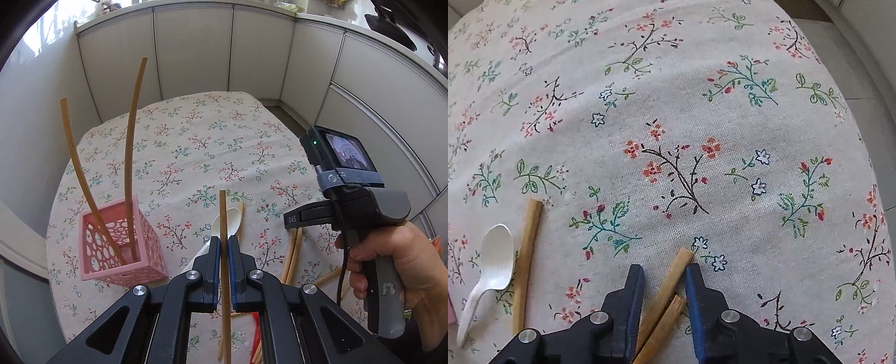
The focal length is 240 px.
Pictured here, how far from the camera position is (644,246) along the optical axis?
4.98 inches

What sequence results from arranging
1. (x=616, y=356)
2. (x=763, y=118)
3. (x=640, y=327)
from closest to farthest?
(x=616, y=356) < (x=640, y=327) < (x=763, y=118)

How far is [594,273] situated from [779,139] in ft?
0.442

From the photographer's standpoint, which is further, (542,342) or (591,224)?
(591,224)

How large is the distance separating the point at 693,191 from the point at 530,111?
137 mm

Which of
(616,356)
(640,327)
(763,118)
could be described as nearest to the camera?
(616,356)

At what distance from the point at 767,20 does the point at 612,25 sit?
0.426ft

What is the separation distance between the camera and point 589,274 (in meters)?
0.125

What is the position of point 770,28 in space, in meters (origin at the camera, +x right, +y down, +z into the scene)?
(0.080, -0.129, 0.155)

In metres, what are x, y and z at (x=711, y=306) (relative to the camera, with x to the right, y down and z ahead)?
(0.016, 0.049, 0.084)

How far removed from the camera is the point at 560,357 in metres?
0.052

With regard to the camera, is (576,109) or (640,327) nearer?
(640,327)

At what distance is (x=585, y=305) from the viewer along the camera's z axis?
4.77 inches

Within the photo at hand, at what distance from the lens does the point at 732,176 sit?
0.130 metres

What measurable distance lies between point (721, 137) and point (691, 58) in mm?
63

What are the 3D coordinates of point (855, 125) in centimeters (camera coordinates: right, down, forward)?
(13.2, -4.5, 13.2)

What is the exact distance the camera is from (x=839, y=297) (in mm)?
109

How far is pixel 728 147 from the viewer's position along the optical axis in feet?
0.437

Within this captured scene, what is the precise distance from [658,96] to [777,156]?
8.1 cm

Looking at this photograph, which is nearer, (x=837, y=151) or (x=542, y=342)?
(x=542, y=342)

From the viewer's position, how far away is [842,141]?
12.8 centimetres

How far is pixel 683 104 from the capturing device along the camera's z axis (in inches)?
5.56

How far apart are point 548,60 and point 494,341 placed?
0.784 ft
